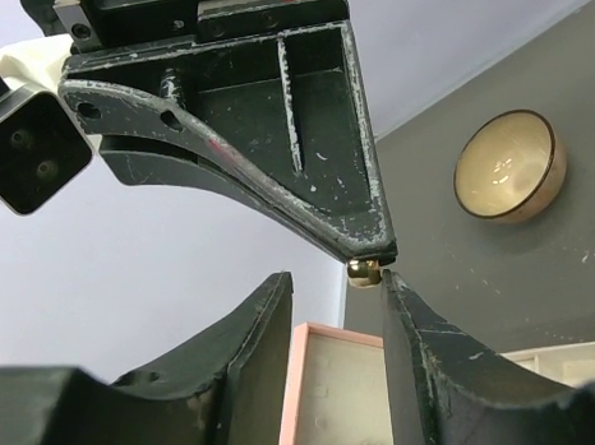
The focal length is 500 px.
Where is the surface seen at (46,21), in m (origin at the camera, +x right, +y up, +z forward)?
(-0.120, 0.096, 0.244)

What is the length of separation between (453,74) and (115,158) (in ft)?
2.318

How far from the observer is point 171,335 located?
667 millimetres

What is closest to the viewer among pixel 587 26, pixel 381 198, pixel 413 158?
pixel 381 198

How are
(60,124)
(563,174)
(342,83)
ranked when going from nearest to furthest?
(342,83) → (60,124) → (563,174)

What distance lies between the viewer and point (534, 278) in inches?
20.62

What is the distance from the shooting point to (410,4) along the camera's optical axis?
27.85 inches

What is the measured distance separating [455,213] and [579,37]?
0.265 metres

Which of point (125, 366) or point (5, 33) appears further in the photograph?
point (5, 33)

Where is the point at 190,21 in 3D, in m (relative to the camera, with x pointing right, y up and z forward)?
(-0.038, 0.072, 0.181)

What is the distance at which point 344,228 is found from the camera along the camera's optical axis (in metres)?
0.139

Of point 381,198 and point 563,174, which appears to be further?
point 563,174

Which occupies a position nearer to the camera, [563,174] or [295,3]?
[295,3]

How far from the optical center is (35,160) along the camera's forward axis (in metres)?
0.211

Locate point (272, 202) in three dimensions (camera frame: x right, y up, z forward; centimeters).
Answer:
(-0.7, 0.6, 15.5)

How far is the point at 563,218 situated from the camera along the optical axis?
518 millimetres

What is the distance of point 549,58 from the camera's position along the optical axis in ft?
2.017

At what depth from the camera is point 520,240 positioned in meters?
0.558

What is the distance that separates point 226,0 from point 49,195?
0.117 meters

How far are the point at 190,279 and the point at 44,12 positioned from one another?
0.499 metres

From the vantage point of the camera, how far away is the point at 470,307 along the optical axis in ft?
1.917

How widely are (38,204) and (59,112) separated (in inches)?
1.60

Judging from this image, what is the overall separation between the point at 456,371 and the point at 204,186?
13.5cm
